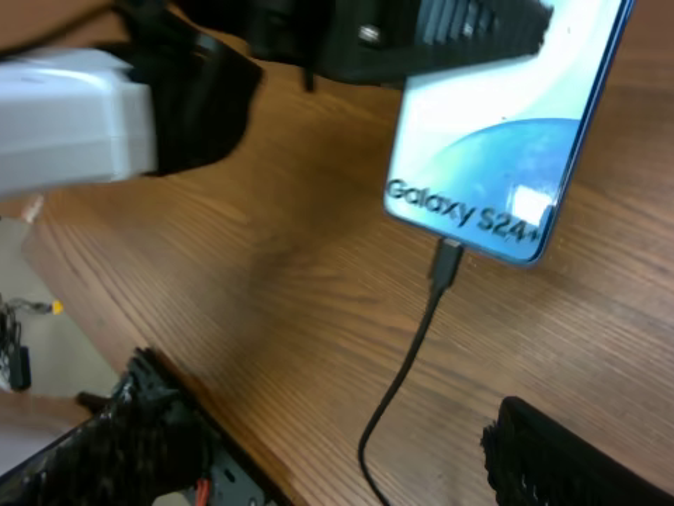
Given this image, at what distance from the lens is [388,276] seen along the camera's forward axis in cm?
42.0

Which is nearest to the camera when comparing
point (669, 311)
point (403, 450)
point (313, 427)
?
point (669, 311)

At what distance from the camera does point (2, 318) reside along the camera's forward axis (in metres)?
2.589

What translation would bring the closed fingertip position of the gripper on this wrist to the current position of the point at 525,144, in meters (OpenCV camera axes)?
(0.071, -0.075, 0.074)

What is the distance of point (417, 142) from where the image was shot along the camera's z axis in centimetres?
19.4

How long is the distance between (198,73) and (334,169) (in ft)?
0.819

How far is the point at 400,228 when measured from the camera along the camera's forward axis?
0.424m

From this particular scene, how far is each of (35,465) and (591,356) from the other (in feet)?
1.148

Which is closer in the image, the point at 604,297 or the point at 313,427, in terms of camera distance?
the point at 604,297

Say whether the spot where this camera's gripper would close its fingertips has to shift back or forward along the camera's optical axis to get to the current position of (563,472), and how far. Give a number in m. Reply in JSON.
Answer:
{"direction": "back", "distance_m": 0.026}

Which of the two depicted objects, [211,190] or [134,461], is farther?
[211,190]

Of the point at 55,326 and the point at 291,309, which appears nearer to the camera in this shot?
the point at 291,309

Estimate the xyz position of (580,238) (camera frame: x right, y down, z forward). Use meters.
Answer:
(0.185, -0.011, 0.347)

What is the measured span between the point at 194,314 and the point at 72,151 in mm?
347

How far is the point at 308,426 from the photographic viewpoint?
43.0cm

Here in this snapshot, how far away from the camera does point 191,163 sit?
25.7cm

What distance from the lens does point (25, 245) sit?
2.537 ft

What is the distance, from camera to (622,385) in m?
0.314

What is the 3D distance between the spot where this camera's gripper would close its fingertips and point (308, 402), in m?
0.358

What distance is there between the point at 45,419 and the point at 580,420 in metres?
0.369

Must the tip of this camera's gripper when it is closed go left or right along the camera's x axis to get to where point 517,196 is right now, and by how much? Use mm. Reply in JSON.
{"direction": "right", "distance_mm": 70}

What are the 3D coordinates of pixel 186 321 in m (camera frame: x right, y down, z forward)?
(-0.179, 0.081, 0.539)

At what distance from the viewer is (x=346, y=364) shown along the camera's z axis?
1.389 feet

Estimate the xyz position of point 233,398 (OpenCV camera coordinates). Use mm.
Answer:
(-109, 154, 481)

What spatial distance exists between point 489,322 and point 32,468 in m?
0.347

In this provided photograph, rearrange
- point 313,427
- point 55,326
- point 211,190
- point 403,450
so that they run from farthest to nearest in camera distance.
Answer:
point 55,326 → point 211,190 → point 313,427 → point 403,450
